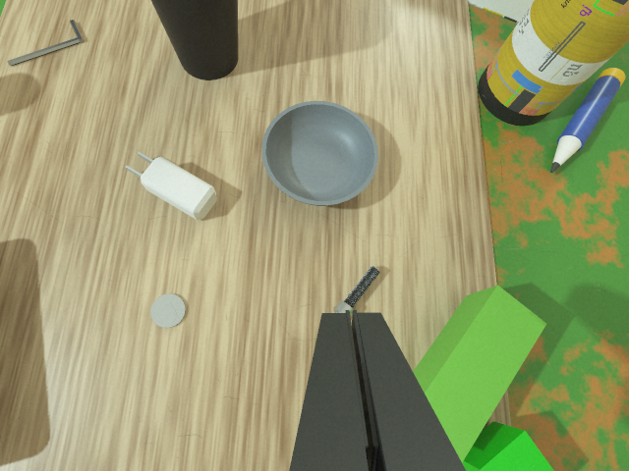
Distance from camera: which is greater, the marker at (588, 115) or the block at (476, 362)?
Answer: the marker
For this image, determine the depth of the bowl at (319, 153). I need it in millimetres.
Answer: about 298 millimeters
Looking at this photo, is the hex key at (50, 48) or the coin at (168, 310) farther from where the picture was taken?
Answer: the hex key
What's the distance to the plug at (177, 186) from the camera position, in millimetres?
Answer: about 263 millimeters
